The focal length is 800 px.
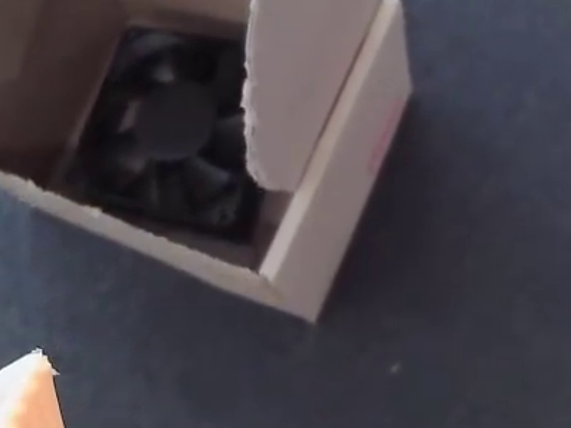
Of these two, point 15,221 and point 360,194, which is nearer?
point 360,194

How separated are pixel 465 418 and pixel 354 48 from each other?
0.547ft

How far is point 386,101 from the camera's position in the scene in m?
0.346

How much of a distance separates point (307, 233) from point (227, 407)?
10.6 centimetres

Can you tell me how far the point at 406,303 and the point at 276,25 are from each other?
163mm

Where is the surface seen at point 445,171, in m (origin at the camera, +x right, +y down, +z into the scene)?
(0.076, -0.021, 0.372)

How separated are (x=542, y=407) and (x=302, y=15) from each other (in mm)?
200

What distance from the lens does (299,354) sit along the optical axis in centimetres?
35.9

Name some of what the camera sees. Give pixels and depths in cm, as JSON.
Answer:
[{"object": "box walls", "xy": [328, 200], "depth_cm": 31.2}]

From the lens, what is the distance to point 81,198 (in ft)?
1.294

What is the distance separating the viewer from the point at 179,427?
36.0 centimetres

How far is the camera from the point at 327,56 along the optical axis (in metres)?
0.281

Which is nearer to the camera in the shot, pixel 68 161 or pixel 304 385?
pixel 304 385

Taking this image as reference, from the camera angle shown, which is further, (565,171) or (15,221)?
(15,221)

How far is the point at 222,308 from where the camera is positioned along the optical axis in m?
0.374

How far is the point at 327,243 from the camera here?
0.335 meters

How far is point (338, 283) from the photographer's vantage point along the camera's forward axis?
0.366m

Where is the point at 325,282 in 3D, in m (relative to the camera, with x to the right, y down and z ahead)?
(0.018, 0.031, 0.355)
